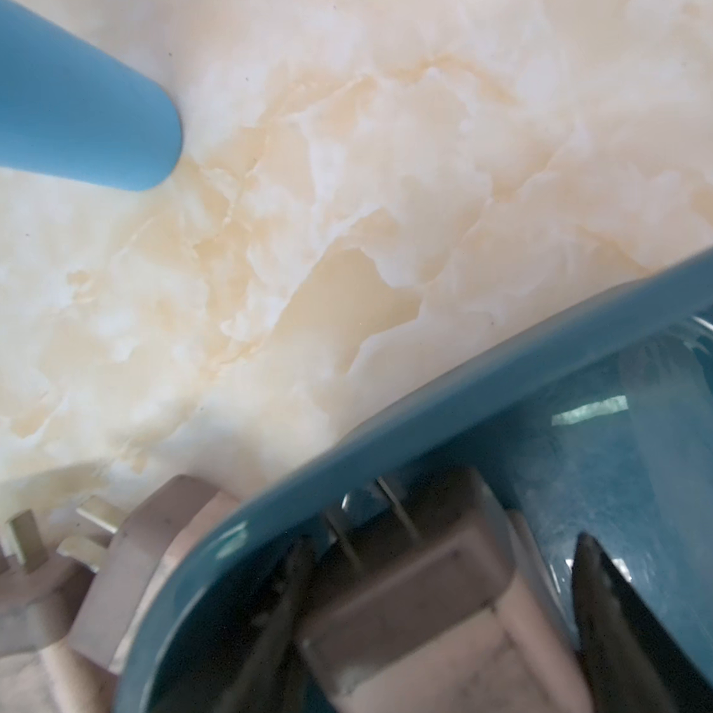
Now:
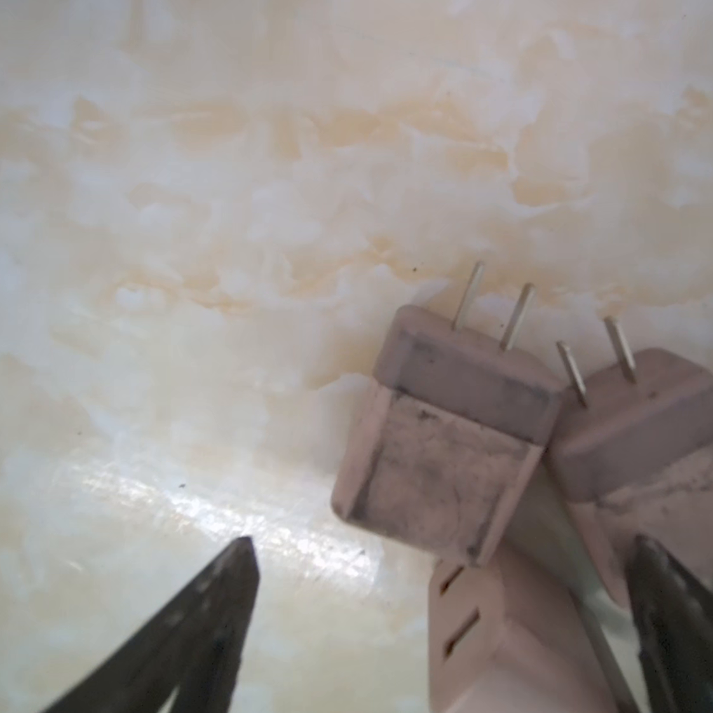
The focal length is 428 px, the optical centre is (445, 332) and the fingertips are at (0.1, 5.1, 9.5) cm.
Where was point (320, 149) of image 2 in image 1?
out of view
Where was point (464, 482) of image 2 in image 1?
[20, 700]
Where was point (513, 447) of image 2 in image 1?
[28, 659]
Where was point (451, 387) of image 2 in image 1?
out of view
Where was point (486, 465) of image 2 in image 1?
[23, 680]
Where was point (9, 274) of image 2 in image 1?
out of view
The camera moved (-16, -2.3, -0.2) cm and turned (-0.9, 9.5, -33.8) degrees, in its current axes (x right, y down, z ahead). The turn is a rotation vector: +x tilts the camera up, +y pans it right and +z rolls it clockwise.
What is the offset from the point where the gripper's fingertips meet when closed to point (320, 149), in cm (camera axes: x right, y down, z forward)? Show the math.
In image 1: out of view, so can't triangulate
Depth: about 10.5 cm
Right of the camera: about -3.1 cm
Down from the camera: about -4.2 cm
Offset = (right, down, depth) - fingertips = (-3.1, -4.2, 10.5) - (0.1, 5.1, 9.5) = (-3.2, -9.3, 1.0) cm
Between the fingers? no
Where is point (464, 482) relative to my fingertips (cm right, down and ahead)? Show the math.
In image 1: (20, 700)
Lens distortion: small
Without the rotation = (20, 700) rotated by (0.9, -9.5, 33.8) degrees = (-326, 388)
Disparity in x = -326 - 464 = -790 px
Pixels from centre = -326 - 445 = -771 px
Depth = (focal length * move right - pixels from centre * move ahead) / disparity = (428 * (-16) - (-771) * (-0.2)) / (-790) = (-6848 - 154.2) / (-790) = -7002.2 / (-790) = 8.9 cm
Right of the camera: about 0.4 cm
Down from the camera: about 2.9 cm
Offset = (right, down, depth) - fingertips = (0.4, 2.9, 8.9) - (0.1, 5.1, 9.5) = (0.3, -2.2, -0.6) cm
Between the fingers? no
